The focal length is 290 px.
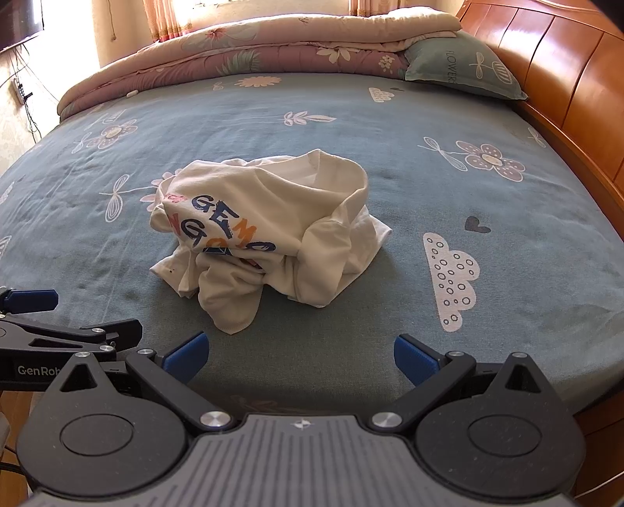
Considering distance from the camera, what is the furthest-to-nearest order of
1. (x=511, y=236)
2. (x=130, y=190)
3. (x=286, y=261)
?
1. (x=130, y=190)
2. (x=511, y=236)
3. (x=286, y=261)

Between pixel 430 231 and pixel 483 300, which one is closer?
pixel 483 300

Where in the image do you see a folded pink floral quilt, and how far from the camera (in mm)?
(254, 51), 820 mm

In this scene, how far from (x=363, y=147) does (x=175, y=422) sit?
20.01 inches

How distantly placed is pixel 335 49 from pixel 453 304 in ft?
3.160

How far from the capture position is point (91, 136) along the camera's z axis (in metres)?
0.645

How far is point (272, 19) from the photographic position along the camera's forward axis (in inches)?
29.39

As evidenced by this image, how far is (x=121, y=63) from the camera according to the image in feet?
2.779

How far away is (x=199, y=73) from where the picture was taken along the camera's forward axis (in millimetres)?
867

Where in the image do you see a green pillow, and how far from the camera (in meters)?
(463, 66), 0.643 meters

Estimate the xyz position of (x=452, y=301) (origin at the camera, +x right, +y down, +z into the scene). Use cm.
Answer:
(16.1, 3.6, 27.8)

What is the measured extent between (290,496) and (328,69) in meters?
1.081

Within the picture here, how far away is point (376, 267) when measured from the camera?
0.310 metres

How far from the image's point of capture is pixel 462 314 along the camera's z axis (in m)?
0.266

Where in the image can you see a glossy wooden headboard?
[557, 78]

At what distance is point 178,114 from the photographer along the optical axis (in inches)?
25.22

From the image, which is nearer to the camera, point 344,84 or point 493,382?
point 493,382

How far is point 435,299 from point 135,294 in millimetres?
335

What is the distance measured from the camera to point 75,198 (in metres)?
0.432

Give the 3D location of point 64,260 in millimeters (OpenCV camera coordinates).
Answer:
(-361, -11, 334)
